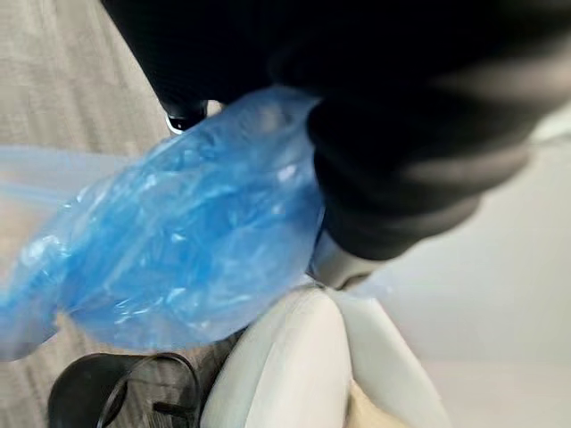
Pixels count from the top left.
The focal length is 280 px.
Report the depth value at the surface at (318,191).
8.8 centimetres

Report the depth value at the surface at (111,130).
69.4 centimetres

Report the depth value at the surface at (530,62).
4.0 centimetres

Report the depth value at the surface at (325,295).
99.9 centimetres

